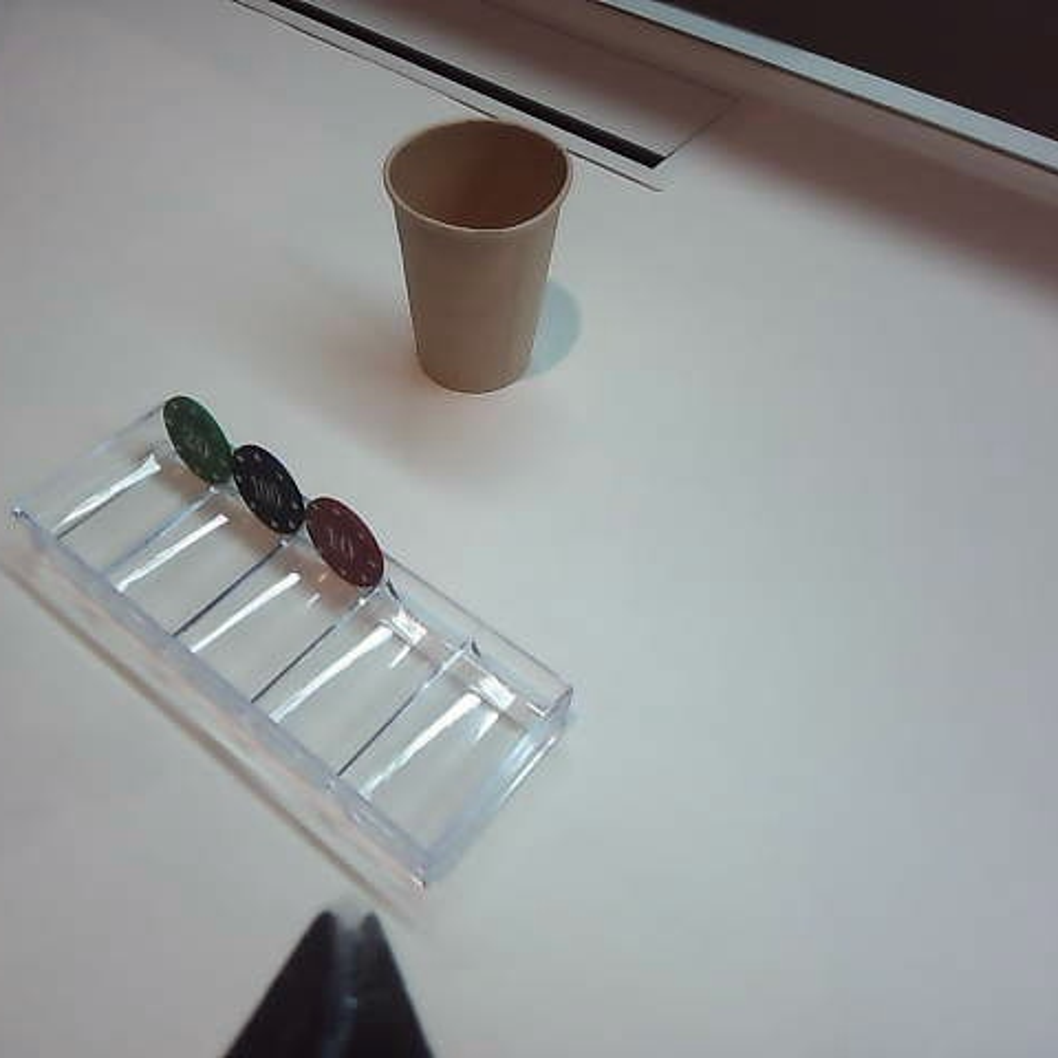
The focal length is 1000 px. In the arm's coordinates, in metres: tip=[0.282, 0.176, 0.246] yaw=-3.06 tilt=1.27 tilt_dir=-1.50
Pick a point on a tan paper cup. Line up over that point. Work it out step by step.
Tan paper cup: pixel (477, 252)
Where the gripper would land: below the picture
Offset right in the picture ≈ 0.019 m
Offset up in the picture ≈ 0.288 m
Picture right, in the arm's axes = (cos(yaw), sin(yaw)) = (cos(-3.06), sin(-3.06)) = (-0.997, -0.082)
Picture up, in the arm's axes = (-sin(yaw), cos(yaw)) = (0.082, -0.997)
Move = offset right × picture right + offset up × picture up = 0.019 × (-0.997, -0.082) + 0.288 × (0.082, -0.997) = (0.005, -0.289) m
Goal = tip + move = (0.282, 0.176) + (0.005, -0.289) = (0.287, -0.113) m
Length of the move = √(0.005² + (-0.289)²) = 0.289 m
Already lined up (within 0.02 m)? 0.289 ≥ 0.02, so no
